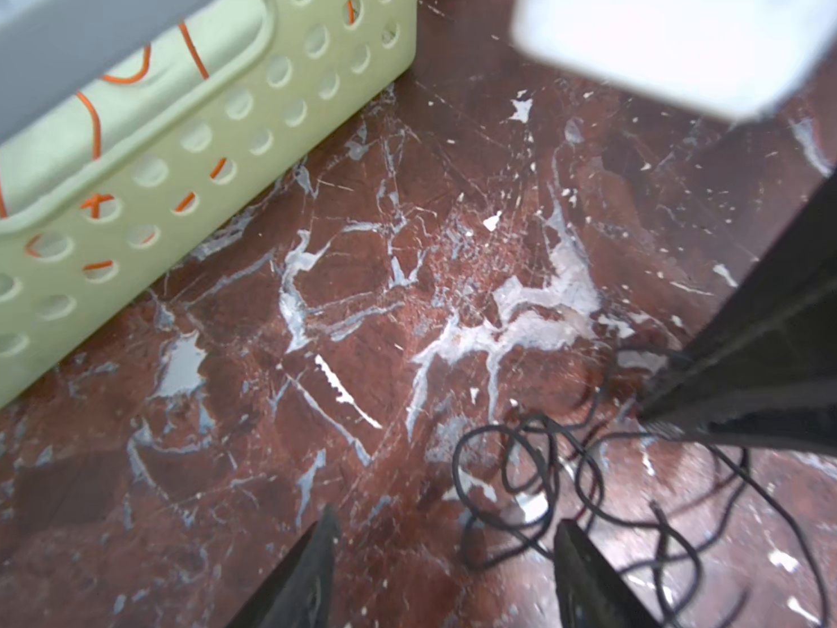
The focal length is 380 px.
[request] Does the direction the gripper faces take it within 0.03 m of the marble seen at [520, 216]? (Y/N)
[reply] N
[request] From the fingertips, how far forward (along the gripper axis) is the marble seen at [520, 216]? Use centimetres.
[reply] 8.6 cm
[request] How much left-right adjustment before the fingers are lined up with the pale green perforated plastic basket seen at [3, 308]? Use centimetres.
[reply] Left: 11.2 cm
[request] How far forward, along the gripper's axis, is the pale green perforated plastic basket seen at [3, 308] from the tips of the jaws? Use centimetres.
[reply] 2.9 cm
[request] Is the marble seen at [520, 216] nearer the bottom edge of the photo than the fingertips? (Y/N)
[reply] N
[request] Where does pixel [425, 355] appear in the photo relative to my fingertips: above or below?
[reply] Above
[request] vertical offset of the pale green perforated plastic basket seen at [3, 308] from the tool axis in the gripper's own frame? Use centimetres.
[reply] Up: 4.8 cm
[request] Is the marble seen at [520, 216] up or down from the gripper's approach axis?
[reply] Up
